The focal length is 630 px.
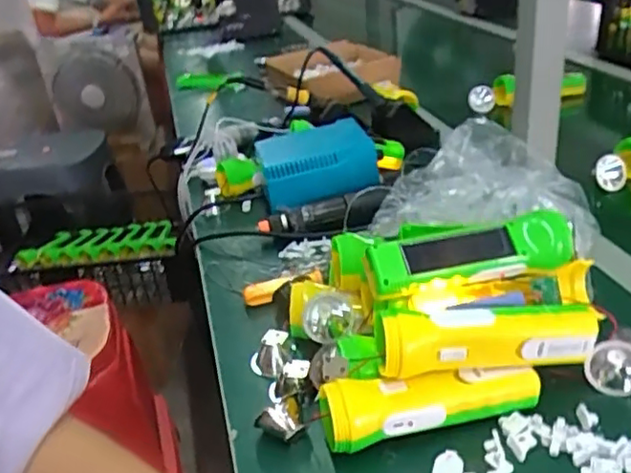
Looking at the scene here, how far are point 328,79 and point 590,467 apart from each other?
0.86 meters

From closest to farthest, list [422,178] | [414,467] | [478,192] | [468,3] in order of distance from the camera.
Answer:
[414,467] → [478,192] → [422,178] → [468,3]

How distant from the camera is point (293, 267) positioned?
70.5 cm

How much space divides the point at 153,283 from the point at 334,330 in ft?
3.77

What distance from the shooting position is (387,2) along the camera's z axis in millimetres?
2635

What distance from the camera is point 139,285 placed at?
5.215ft

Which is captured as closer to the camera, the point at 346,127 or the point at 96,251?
the point at 346,127

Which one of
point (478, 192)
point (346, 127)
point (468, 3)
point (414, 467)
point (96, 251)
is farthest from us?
point (468, 3)

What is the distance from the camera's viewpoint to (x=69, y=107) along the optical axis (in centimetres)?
267.1

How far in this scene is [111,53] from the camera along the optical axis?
8.289 feet

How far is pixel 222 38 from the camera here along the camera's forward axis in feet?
6.66

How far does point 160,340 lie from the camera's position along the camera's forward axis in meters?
1.62

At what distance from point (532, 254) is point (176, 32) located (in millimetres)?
1869

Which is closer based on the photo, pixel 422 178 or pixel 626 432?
pixel 626 432

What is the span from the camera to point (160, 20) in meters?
2.11

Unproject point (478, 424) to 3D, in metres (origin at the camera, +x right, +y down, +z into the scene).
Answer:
(0.123, 0.142, 0.471)

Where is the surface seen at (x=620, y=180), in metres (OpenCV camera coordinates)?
(0.417, -0.077, 0.855)

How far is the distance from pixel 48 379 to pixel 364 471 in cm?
22.7

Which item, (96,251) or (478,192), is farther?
(96,251)

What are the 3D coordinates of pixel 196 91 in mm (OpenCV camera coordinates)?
(-289, -353, 1557)

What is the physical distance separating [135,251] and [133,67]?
1064 mm

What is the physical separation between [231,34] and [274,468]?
1.71 m

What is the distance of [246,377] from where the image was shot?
2.041ft
